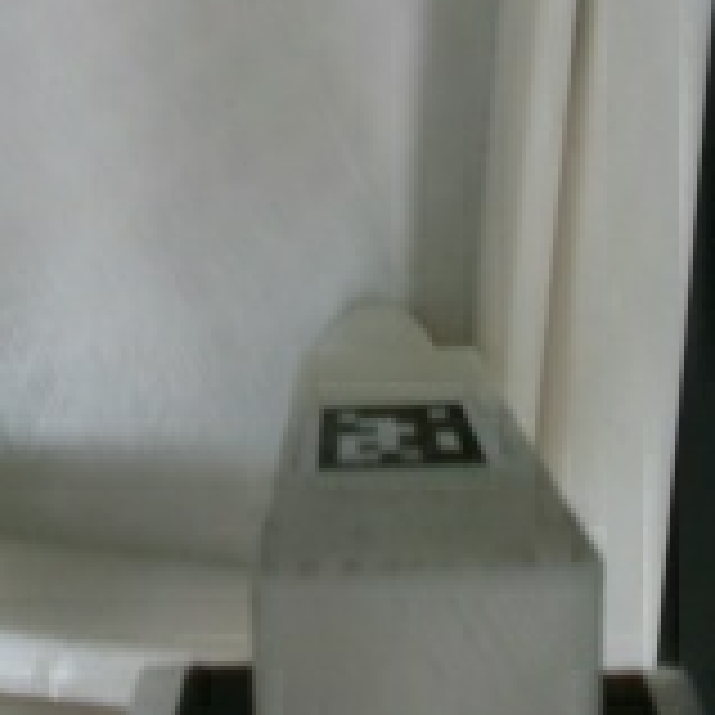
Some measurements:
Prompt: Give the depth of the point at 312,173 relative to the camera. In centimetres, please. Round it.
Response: 14 centimetres

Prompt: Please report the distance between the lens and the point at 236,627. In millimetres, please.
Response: 134 millimetres

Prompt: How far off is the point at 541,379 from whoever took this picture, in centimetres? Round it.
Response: 12 centimetres

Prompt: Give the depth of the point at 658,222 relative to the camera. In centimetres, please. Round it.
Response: 12 centimetres

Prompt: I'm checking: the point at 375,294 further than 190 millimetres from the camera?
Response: No

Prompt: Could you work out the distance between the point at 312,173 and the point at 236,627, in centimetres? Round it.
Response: 5 centimetres

